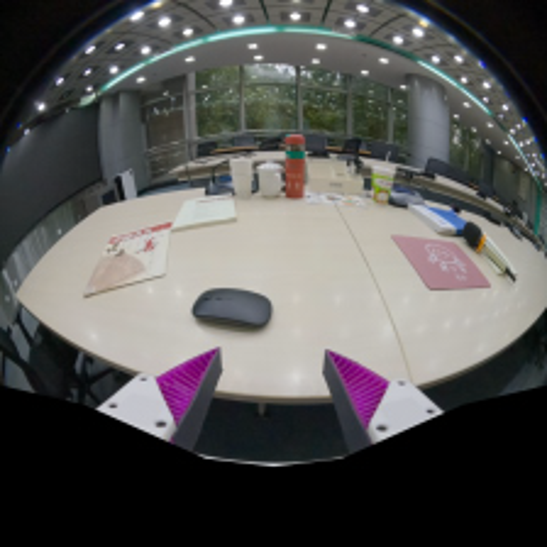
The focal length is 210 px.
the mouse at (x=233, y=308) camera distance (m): 0.278
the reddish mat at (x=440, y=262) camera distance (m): 0.383
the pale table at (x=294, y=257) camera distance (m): 0.403
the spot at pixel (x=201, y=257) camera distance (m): 0.413
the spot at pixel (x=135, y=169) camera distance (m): 3.890
